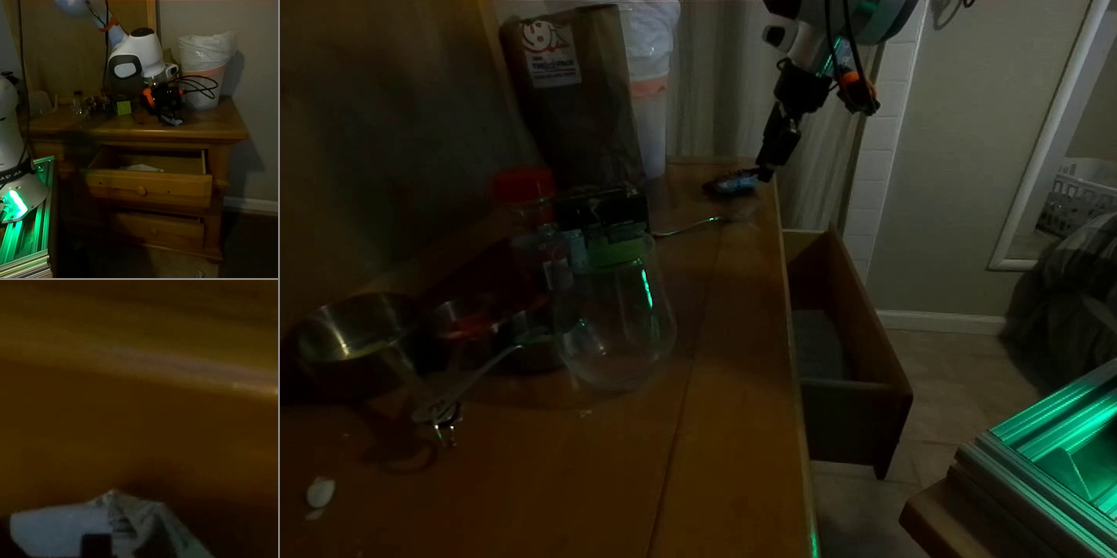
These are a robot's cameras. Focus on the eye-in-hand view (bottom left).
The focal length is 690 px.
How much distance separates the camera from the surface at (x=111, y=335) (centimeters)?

19.2 cm

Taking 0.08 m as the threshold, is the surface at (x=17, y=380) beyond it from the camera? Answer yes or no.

yes

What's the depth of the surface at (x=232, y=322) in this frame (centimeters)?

20.2 cm

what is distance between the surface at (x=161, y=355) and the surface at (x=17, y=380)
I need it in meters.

0.041 m

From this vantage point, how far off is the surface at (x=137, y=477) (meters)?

0.206 m

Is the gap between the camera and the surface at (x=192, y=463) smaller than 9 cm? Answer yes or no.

no

